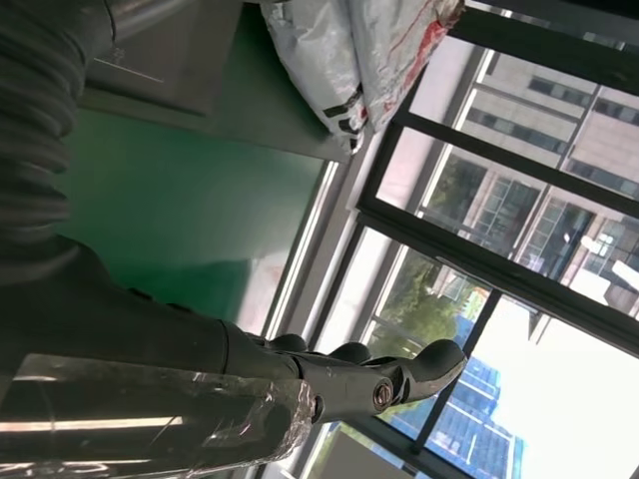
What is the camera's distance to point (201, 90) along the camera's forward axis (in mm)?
374

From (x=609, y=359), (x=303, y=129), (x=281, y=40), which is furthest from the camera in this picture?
(x=609, y=359)

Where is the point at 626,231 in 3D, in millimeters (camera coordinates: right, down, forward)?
(1564, -44, 2044)

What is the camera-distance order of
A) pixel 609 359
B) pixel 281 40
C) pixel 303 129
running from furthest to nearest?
1. pixel 609 359
2. pixel 303 129
3. pixel 281 40

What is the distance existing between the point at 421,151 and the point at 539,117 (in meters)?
0.650

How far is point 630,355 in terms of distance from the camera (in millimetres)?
2066

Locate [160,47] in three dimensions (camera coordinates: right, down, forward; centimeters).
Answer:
(-11.5, -14.0, 32.3)

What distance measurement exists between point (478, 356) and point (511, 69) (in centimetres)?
161.6

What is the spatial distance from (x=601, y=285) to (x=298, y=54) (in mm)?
2283

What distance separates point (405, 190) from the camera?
2501mm

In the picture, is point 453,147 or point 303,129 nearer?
point 303,129

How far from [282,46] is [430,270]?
2188mm

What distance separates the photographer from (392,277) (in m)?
2.575

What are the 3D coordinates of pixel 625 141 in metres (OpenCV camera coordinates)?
(1.535, -0.496, 2.018)

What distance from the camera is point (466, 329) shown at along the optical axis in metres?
2.403

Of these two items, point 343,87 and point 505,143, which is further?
point 505,143

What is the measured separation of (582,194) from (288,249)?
1.946 m

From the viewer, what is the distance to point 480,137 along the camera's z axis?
7.627 ft

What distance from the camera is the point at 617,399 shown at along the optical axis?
2.101m

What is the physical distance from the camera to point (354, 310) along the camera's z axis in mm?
2684

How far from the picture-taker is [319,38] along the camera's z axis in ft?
1.406

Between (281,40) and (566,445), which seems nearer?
(281,40)

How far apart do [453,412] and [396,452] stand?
1.410 feet
